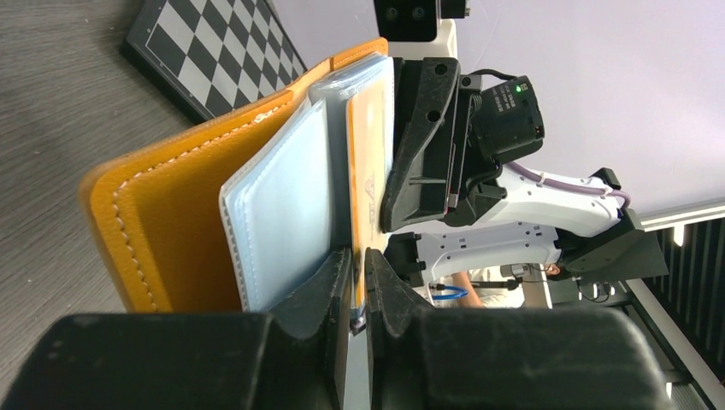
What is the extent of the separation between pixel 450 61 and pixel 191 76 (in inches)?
9.99

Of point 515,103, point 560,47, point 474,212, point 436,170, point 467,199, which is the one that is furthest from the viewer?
point 560,47

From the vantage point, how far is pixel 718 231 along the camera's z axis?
314.4 cm

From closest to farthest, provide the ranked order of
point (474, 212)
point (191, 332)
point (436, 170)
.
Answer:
1. point (191, 332)
2. point (436, 170)
3. point (474, 212)

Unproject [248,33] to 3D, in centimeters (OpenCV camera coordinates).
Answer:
(-15.1, -22.7, 48.3)

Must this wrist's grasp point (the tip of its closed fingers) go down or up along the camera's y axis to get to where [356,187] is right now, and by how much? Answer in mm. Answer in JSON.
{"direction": "up", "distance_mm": 25}

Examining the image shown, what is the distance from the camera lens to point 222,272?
9.6 centimetres

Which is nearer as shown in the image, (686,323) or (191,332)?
(191,332)

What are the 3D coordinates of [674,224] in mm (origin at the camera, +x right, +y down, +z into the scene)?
(705, 42, 826)

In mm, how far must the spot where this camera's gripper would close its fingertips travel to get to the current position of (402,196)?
59

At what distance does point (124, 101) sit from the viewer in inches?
11.62

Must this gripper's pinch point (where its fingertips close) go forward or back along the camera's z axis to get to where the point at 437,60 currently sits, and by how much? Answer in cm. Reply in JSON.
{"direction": "forward", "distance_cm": 7.9}

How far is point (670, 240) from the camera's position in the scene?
3.70 metres

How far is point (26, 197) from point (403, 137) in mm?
221

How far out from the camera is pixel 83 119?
0.26 meters

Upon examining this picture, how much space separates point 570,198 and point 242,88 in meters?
0.40

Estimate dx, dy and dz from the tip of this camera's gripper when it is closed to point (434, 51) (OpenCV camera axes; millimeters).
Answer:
(53, -124, 103)

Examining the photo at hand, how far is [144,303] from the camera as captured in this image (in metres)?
0.08

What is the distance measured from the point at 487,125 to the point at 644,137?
651 mm

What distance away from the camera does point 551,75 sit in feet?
2.29

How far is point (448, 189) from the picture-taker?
0.793ft

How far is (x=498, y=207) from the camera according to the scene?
0.39 meters

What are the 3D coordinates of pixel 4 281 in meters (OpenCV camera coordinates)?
(-0.190, 0.040, 0.194)

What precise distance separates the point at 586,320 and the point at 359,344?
0.63m

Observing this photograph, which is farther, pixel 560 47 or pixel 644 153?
pixel 644 153

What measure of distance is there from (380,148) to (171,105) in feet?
0.89

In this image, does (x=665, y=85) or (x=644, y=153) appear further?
(x=644, y=153)
